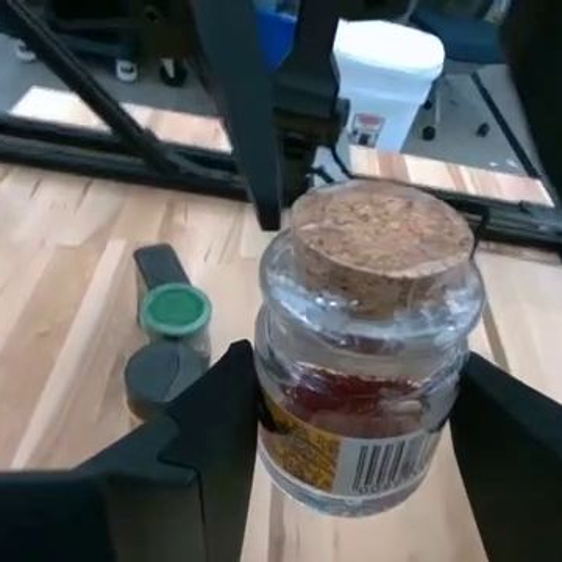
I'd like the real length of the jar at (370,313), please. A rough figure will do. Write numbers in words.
Six centimetres
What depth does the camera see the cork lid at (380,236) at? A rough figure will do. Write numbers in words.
Eight centimetres
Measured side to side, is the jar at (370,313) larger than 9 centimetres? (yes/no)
No
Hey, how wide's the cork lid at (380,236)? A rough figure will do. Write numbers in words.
Three centimetres
